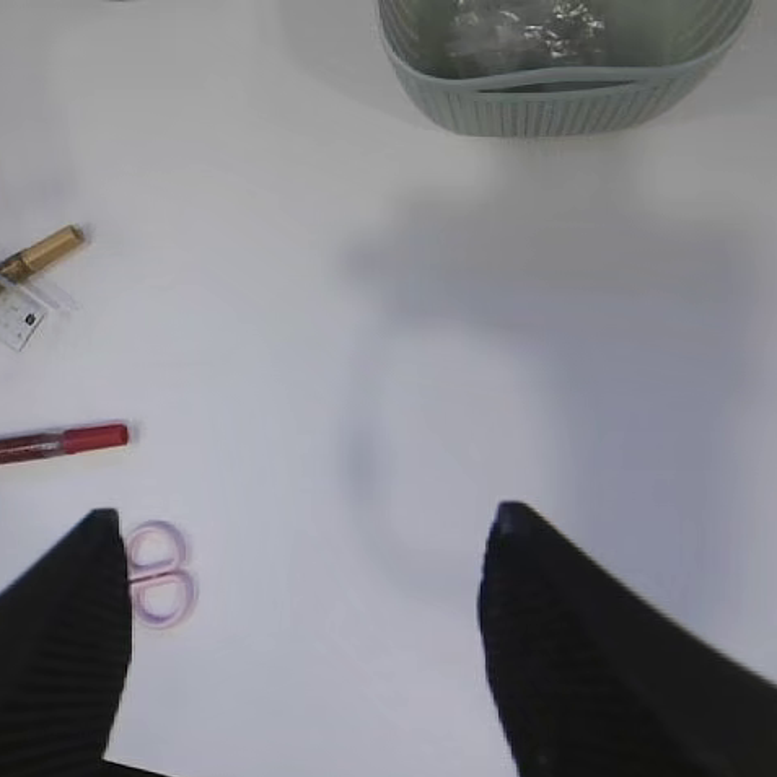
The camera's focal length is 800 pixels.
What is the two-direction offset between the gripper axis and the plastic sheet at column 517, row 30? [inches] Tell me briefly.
It's 4.5 inches right and 2.2 inches up.
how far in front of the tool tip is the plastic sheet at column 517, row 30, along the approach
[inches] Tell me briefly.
12.9 inches from the fingertips.
